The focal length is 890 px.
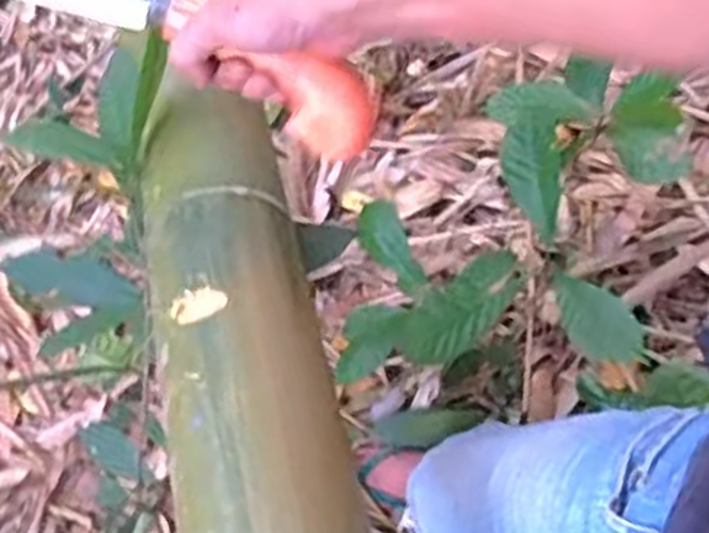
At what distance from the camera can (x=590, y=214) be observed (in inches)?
54.86

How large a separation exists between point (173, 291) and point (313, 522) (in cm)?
21.5

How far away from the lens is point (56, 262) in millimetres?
927

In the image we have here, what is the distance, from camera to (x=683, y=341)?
1235 mm

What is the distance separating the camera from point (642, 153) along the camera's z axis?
103.2 centimetres

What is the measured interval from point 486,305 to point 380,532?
0.516 m

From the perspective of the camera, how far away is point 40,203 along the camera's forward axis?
1905 millimetres

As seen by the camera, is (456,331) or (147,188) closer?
(147,188)

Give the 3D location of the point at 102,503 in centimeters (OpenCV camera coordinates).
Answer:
(-43.5, 40.7, 153.3)

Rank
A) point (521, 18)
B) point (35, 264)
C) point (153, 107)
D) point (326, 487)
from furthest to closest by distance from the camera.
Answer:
1. point (35, 264)
2. point (153, 107)
3. point (326, 487)
4. point (521, 18)

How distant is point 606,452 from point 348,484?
0.169m

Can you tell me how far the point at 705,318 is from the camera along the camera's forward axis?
1256mm

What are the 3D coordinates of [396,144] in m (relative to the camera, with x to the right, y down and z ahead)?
(0.079, -0.232, 1.709)

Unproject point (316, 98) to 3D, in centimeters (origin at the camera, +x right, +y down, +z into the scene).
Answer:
(-2.3, -10.3, 54.1)

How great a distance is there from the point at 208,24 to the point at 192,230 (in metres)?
0.249

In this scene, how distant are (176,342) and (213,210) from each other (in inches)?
4.52

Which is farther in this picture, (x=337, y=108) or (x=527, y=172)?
(x=527, y=172)

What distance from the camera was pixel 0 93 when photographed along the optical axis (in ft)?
6.864

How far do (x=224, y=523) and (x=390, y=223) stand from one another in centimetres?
73.9

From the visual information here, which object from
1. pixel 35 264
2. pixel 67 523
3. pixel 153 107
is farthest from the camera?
pixel 67 523

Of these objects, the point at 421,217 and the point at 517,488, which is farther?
the point at 421,217

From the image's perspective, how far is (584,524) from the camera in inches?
22.64

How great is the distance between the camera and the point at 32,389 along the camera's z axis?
66.13 inches
